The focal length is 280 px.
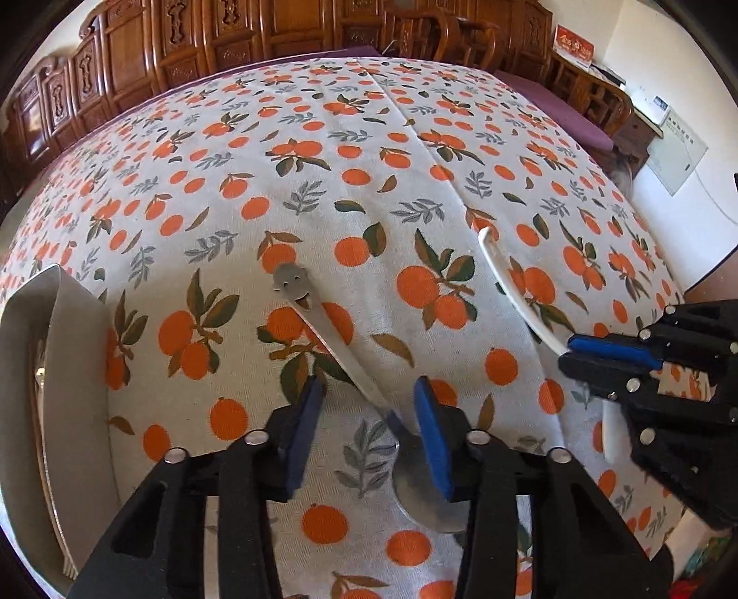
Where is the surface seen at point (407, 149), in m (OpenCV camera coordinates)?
(0.033, -0.142, 0.216)

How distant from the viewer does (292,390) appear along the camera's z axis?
0.419 ft

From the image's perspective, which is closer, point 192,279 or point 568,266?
point 192,279

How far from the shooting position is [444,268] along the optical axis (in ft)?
0.54

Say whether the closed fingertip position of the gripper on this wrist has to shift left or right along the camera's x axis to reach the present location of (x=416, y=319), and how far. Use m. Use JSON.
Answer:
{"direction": "right", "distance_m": 0.025}

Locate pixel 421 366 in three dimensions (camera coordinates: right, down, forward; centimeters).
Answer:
(2.6, 2.6, 13.7)

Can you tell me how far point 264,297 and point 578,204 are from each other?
296mm

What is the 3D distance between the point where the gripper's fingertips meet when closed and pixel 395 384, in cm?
1.3

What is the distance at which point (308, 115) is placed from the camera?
23.9cm

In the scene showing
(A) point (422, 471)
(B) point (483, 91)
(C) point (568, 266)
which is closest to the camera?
(A) point (422, 471)

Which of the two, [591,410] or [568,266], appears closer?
[591,410]

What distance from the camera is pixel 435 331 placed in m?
0.14

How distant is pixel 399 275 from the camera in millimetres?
158

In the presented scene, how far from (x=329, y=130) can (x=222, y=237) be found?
0.489ft

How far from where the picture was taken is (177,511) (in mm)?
44

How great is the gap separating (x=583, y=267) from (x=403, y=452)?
0.634 feet

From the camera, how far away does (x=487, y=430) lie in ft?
0.41

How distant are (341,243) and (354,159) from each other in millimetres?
91

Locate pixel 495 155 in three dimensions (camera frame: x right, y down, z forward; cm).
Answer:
(12.6, -15.7, 22.9)

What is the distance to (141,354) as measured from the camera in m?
0.13

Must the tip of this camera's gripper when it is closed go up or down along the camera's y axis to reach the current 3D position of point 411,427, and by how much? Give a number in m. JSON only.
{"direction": "down", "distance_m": 0.018}

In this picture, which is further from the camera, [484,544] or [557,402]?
[557,402]

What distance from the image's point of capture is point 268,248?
0.531ft

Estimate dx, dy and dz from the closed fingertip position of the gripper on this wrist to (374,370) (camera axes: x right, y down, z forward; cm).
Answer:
(0.3, -0.7, 0.4)

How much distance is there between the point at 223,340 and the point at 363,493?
103 millimetres

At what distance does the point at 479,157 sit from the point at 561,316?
0.17 m

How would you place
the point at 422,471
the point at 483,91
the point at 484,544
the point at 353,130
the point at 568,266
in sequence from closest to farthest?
the point at 484,544, the point at 422,471, the point at 568,266, the point at 353,130, the point at 483,91
